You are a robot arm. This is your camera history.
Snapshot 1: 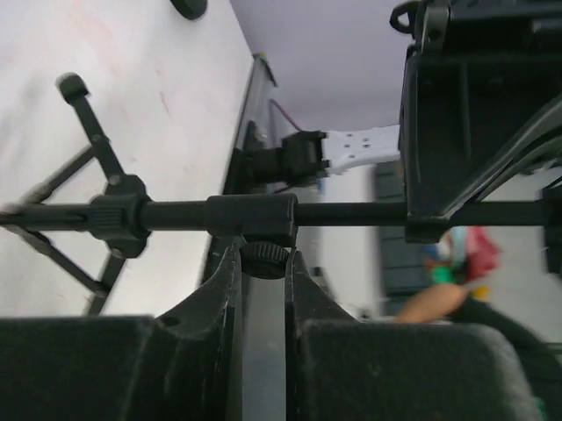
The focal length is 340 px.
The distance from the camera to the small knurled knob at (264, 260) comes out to 132 mm.
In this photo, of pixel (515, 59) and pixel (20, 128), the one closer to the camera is pixel (515, 59).
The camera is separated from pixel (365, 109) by 870 mm.
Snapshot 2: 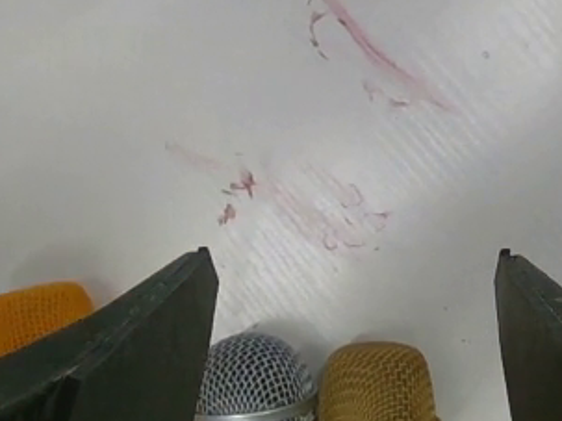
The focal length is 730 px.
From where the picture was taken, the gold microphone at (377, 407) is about 263 mm away.
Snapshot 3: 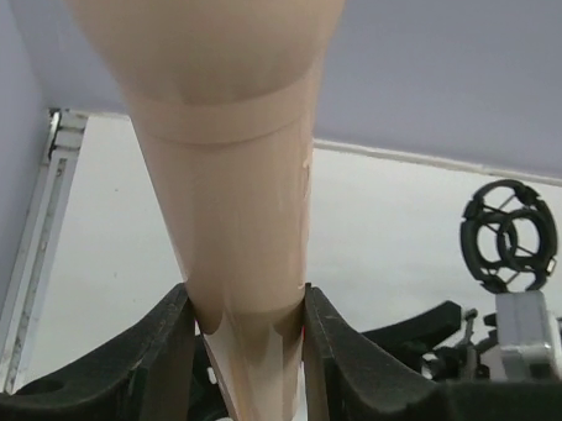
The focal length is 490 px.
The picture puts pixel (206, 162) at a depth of 79 mm.
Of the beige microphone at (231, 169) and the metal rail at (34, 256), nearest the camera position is the beige microphone.
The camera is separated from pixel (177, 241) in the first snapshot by 403 mm.
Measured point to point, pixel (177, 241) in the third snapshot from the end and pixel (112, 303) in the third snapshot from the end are 115 mm apart.
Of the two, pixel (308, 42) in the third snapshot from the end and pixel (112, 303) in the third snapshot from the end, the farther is pixel (308, 42) in the third snapshot from the end.
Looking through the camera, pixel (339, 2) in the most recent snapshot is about 69 mm away.
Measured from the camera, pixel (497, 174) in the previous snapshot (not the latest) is 298 mm away.
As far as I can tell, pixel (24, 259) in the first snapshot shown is 233 mm from the camera.
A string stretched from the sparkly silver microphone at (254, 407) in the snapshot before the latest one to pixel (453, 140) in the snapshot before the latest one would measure 134 mm.
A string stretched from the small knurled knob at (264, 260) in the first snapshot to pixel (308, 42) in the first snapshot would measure 721 mm.
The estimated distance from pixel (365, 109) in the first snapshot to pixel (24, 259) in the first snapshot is 802 mm.
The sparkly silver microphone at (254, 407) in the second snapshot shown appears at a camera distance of 266 mm.
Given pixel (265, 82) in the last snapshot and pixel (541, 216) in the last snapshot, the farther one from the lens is pixel (541, 216) in the last snapshot.
